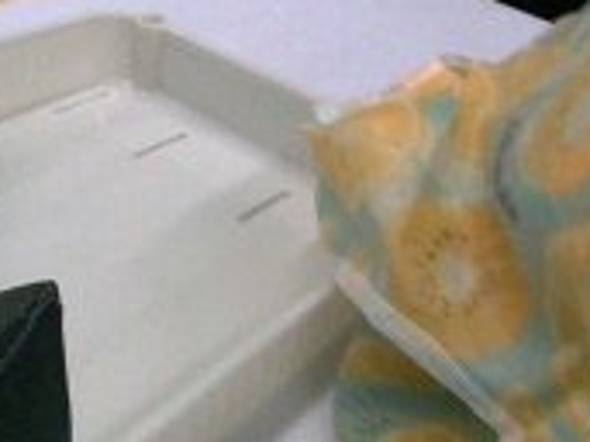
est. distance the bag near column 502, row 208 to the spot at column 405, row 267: 0.029 m
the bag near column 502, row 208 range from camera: 0.196 m
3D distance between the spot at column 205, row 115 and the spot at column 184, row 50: 0.033 m
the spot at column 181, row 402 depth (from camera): 0.188 m
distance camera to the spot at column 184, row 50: 0.376 m
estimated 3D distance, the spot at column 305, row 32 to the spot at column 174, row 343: 0.294 m
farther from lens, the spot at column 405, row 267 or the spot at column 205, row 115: the spot at column 205, row 115
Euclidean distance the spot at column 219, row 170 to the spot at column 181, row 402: 0.172 m
